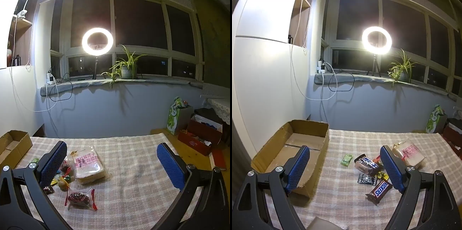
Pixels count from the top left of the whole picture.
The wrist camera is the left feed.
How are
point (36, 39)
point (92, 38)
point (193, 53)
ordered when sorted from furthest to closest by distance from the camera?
point (193, 53) → point (92, 38) → point (36, 39)

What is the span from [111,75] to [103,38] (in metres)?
0.430

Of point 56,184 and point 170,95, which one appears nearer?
point 56,184

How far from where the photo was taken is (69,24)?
3.500 feet

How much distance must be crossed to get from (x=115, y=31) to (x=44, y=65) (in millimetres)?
1072

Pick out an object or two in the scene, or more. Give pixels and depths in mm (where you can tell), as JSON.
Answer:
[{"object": "windows", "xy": [137, 26]}, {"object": "plant", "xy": [127, 64], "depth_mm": 748}]

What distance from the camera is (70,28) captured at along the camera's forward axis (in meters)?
1.103

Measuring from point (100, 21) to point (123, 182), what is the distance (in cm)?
177.7

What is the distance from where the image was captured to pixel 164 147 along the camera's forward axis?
0.095 meters

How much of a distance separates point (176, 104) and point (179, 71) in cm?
113.7

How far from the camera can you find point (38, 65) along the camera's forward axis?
696 mm

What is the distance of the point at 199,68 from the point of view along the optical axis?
1.461 metres

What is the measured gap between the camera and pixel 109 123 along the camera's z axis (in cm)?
89.1

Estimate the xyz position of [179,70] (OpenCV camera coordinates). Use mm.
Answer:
(1119, -741, 1510)

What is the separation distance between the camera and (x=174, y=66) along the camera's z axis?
4.831 feet

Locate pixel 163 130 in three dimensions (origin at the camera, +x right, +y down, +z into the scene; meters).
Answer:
(0.445, 0.143, 0.923)

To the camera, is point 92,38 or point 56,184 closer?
point 56,184

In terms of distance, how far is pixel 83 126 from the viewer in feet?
2.894
